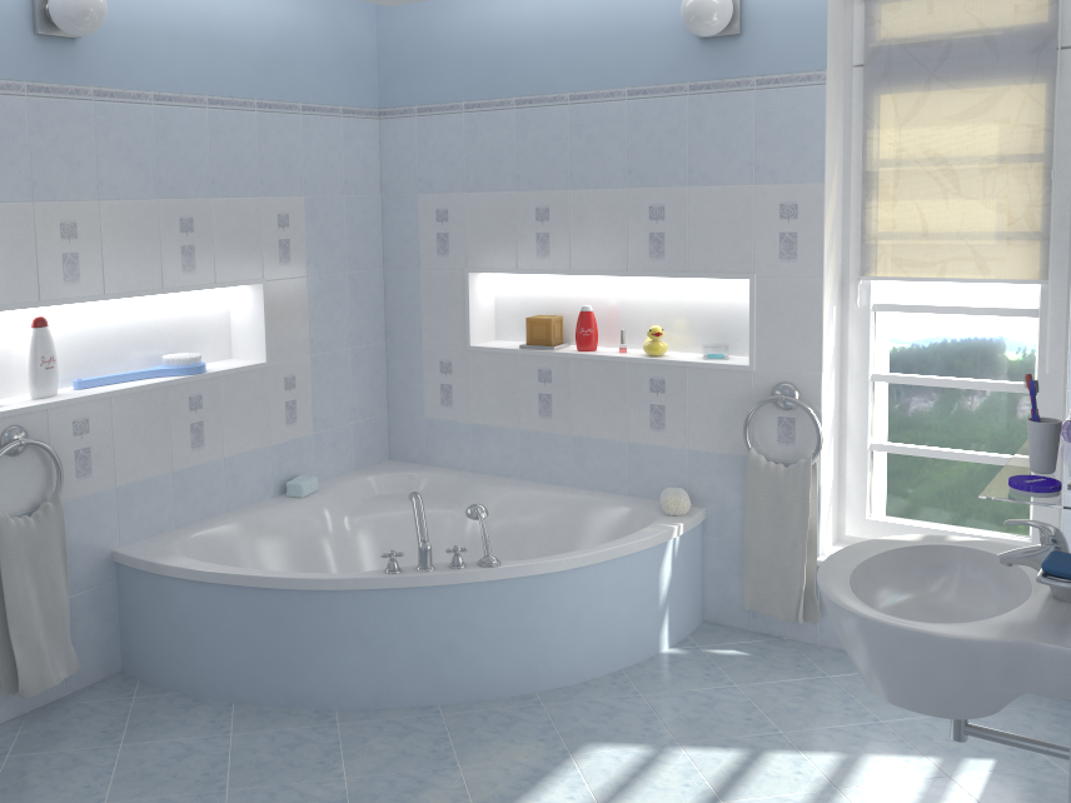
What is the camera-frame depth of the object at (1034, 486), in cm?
195.0
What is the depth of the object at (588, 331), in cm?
453.6
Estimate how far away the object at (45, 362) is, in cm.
375.1
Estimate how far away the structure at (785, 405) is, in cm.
398.8
